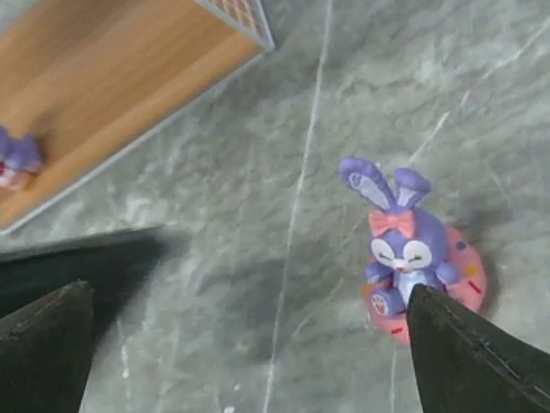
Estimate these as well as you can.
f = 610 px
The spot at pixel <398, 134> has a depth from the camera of 34.2 cm.
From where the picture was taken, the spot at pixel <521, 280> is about 29.1 cm away.
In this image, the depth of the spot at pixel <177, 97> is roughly 42.6 cm.
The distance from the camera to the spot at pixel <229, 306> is 38.2 cm.
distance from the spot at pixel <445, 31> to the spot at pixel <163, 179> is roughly 21.3 cm
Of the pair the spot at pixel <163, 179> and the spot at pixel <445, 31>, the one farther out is the spot at pixel <163, 179>.
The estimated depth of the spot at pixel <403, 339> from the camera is 30.4 cm.
